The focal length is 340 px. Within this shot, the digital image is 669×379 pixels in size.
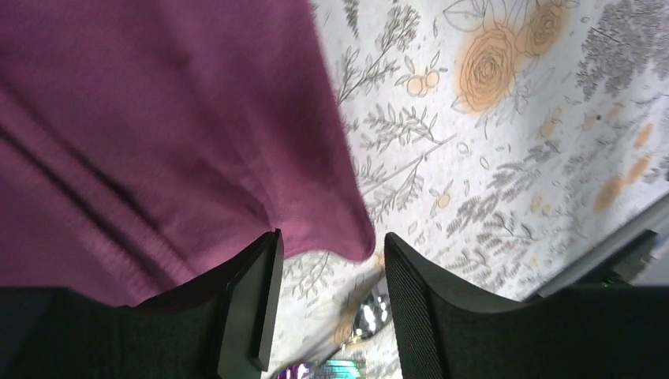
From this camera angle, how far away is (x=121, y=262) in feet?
0.432

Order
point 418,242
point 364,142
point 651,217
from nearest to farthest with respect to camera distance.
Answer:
1. point 364,142
2. point 418,242
3. point 651,217

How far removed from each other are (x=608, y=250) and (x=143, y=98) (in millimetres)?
429

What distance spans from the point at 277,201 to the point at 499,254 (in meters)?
0.196

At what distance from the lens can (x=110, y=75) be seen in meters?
0.109

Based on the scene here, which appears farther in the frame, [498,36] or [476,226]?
[476,226]

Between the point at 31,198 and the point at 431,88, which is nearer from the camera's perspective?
the point at 31,198

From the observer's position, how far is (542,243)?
0.950ft

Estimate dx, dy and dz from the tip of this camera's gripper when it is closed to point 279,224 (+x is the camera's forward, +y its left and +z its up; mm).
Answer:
(9, 24, 4)

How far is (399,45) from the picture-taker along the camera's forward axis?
0.492 ft

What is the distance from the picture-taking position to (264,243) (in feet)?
0.404

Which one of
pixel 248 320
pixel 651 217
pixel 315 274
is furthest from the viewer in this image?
pixel 651 217

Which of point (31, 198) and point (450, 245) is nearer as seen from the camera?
point (31, 198)

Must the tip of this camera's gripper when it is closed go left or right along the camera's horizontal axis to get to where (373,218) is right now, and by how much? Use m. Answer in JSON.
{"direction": "right", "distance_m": 0.023}

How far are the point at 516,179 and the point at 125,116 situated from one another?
23.0cm

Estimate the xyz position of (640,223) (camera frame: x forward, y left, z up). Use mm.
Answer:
(362, -328, -33)

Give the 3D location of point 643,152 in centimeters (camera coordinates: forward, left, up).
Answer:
(30.3, -27.8, 3.6)

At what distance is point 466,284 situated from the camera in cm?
8.5

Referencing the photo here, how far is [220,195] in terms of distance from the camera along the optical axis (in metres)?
0.141

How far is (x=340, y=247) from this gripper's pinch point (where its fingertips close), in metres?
0.026

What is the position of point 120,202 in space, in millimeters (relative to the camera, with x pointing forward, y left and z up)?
(125, 81, -3)

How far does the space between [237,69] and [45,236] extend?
91mm

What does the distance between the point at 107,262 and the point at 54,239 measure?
1.9cm

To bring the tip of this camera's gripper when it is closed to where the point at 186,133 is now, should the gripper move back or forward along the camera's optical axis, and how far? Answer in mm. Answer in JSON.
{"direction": "back", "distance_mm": 23}

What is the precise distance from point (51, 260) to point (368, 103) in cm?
14.1

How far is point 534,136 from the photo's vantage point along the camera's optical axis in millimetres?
222

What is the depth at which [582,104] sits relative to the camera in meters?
0.230
